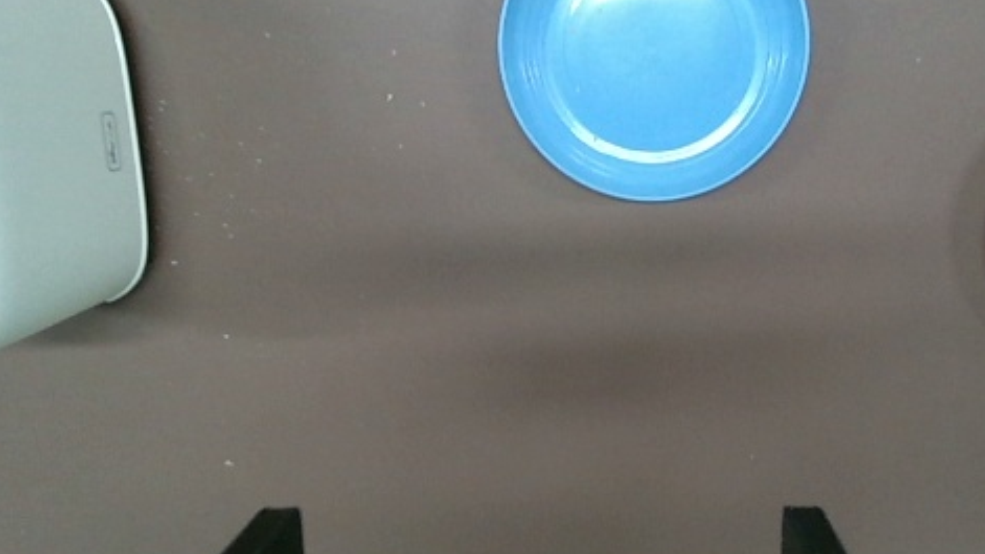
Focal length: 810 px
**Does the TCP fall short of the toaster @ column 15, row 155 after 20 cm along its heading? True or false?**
True.

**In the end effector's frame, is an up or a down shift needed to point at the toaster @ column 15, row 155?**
Up.

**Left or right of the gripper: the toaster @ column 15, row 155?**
Left.

